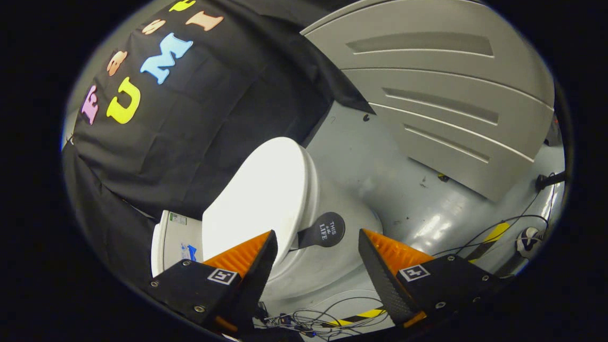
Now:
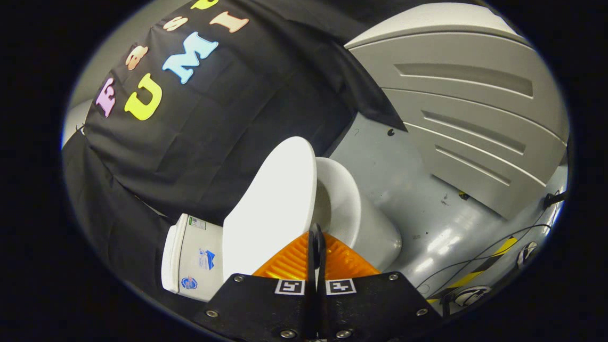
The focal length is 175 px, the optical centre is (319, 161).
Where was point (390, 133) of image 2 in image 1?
[365, 119]
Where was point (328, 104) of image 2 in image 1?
[303, 94]
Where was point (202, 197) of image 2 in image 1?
[185, 195]
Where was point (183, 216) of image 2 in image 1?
[164, 212]
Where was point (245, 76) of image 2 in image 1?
[220, 72]
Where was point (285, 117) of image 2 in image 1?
[261, 110]
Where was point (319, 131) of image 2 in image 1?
[296, 121]
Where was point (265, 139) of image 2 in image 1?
[242, 132]
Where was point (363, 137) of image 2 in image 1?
[340, 124]
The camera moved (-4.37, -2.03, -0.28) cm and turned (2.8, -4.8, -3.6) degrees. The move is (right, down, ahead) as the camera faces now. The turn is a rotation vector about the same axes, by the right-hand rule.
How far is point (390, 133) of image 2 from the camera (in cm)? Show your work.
Match in image 1: (365, 119)
Lens distortion: too large to triangulate
Depth ≈ 75.6 cm
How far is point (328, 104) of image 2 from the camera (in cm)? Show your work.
Match in image 1: (303, 94)
Lens distortion: too large to triangulate
Depth ≈ 111.3 cm
